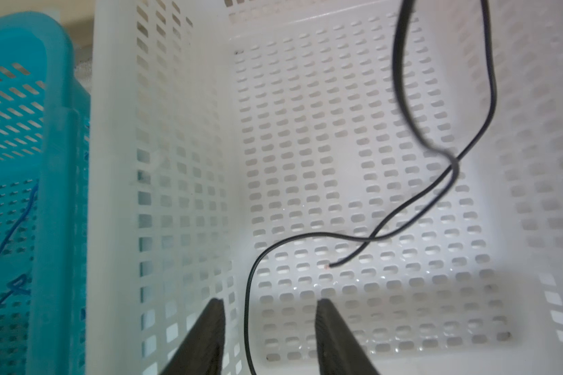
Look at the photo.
The white basket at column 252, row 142 lies ahead of the gripper tips, along the gripper axis, by 5 inches.
Measured in the wrist cam image, the white basket's vertical distance from the end effector's aim line is 1 inch up.
